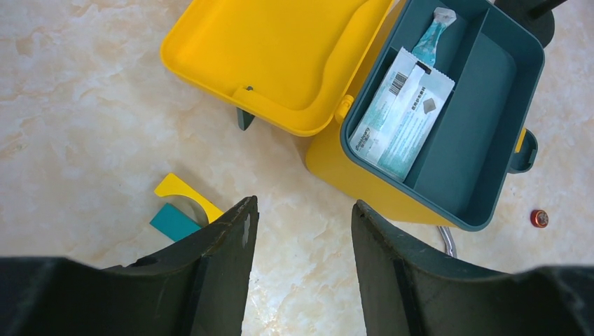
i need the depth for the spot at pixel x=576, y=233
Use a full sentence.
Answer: Looking through the camera, the spot at pixel x=576, y=233 is about 458 mm away.
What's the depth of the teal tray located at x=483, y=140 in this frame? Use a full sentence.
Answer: The teal tray located at x=483, y=140 appears at a camera distance of 300 mm.
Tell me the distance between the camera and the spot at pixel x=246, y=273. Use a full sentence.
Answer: Looking through the camera, the spot at pixel x=246, y=273 is about 123 mm away.
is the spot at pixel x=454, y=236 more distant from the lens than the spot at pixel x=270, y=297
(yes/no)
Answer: yes
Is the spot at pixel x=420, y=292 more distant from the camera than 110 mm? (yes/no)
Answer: no
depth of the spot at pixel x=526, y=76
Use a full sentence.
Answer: The camera is separated from the spot at pixel x=526, y=76 by 308 mm.
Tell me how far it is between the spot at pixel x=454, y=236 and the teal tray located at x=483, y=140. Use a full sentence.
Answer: The straight-line distance between the spot at pixel x=454, y=236 and the teal tray located at x=483, y=140 is 156 mm.
